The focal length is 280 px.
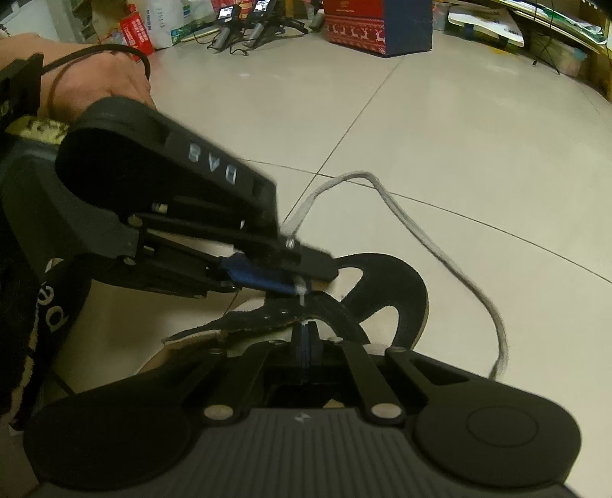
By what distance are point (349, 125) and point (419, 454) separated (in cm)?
39.4

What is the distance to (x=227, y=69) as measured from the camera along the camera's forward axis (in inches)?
23.70

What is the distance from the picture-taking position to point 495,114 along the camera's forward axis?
0.352 m

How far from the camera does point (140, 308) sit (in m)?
0.254

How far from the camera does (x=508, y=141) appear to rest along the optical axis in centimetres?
31.1

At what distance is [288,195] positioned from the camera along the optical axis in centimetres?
30.4

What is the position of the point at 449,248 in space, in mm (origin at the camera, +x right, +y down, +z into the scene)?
(136, -10, 239)

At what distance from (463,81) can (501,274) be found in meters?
0.453

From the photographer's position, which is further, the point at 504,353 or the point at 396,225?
the point at 396,225

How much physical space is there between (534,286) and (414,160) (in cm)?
19.8

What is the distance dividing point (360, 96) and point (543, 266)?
0.373m

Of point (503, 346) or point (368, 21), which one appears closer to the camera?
point (503, 346)

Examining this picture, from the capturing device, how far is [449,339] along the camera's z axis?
197 millimetres

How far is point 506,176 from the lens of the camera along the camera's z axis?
10.86 inches

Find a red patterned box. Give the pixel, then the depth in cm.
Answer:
(377,25), 45.3 cm

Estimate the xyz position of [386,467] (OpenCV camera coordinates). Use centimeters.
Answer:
(1.5, 3.7, 3.9)

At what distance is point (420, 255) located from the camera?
240mm

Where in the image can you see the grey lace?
(439,252)

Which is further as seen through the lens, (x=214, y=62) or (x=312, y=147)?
(x=214, y=62)
